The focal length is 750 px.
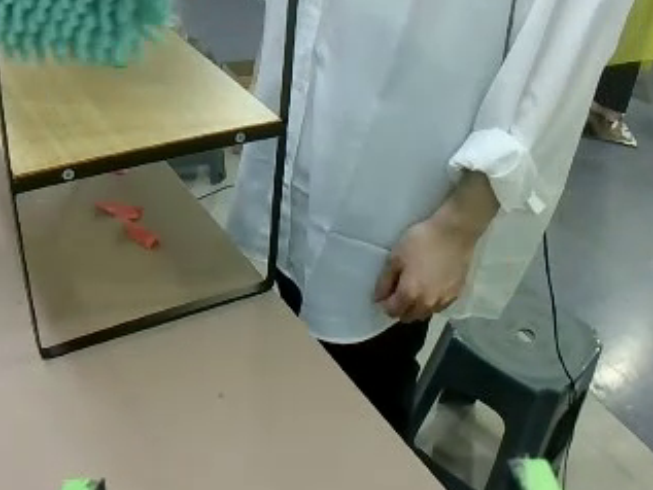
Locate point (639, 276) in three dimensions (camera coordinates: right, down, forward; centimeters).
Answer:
(99.3, 9.4, 221.7)

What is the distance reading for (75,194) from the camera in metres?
0.728

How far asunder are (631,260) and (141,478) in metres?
2.146

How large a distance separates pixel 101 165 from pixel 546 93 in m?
0.406

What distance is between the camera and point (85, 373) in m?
0.534

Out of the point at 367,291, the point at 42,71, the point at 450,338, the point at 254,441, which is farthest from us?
the point at 450,338

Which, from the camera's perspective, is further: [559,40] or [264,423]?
[559,40]

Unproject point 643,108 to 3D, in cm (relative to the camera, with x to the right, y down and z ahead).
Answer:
(156.4, -67.8, 340.3)

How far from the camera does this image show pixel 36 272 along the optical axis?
2.043 feet

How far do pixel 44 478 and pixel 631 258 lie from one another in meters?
2.206

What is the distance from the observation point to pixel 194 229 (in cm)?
70.1

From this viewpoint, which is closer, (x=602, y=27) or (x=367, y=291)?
(x=602, y=27)

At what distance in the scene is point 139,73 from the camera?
596 millimetres

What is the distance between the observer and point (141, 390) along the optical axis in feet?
1.736

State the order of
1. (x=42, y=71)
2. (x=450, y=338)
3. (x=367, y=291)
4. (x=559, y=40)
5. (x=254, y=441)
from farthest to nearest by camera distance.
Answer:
(x=450, y=338) → (x=367, y=291) → (x=559, y=40) → (x=42, y=71) → (x=254, y=441)

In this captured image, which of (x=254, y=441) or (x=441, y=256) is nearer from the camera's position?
(x=254, y=441)

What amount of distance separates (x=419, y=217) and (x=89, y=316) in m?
0.371

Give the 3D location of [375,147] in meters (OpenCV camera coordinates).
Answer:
(0.051, -0.100, 0.754)

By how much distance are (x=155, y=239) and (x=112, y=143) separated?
193 mm

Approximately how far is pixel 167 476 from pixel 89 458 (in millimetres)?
56

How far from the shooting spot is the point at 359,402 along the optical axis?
546mm

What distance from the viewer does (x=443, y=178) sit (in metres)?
0.772

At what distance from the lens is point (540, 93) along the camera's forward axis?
26.12 inches
